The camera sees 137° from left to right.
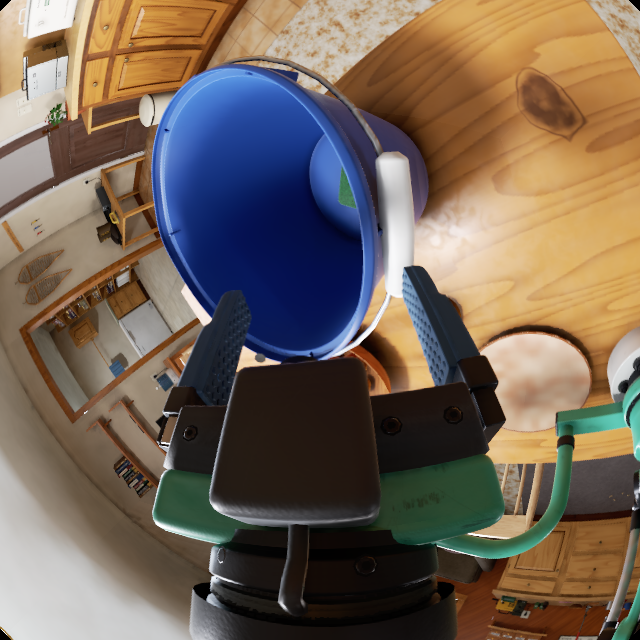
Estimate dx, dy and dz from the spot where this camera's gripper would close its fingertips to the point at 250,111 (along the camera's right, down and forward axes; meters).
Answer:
(-0.076, -0.212, 0.094)

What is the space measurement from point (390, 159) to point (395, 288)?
0.251 ft

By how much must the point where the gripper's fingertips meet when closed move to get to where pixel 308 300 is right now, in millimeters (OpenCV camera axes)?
(-16, -11, 209)

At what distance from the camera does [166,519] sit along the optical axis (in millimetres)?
41

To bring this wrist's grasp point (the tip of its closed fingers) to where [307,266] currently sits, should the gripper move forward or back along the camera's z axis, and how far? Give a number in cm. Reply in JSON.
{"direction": "forward", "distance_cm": 26.0}

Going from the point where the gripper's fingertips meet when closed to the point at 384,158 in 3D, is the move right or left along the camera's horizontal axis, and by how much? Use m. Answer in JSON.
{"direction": "right", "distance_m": 0.032}

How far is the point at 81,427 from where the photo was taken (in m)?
1.80

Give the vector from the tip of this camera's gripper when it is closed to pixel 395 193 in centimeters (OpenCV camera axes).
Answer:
(3.8, -5.3, -0.2)

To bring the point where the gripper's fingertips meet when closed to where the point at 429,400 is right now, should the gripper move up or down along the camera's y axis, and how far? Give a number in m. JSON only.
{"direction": "down", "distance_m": 0.032}

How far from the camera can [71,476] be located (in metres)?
1.39

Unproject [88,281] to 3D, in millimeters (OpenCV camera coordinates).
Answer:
(-2525, -420, 2133)

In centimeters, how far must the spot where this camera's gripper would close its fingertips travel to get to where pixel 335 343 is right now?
9.5

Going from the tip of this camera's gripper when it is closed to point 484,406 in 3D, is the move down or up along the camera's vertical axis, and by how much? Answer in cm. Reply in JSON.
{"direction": "down", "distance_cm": 3.6}

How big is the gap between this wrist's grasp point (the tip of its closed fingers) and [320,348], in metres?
0.11

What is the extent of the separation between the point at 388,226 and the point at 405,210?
0.044 feet

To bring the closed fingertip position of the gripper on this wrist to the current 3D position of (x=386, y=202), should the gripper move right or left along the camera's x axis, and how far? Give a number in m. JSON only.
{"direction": "right", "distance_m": 0.034}

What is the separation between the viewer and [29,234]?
151.4 cm

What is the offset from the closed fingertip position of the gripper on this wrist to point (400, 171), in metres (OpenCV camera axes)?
(0.040, -0.063, -0.008)

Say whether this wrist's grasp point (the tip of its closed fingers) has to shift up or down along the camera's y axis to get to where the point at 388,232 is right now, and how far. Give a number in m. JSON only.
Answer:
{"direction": "up", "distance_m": 0.035}
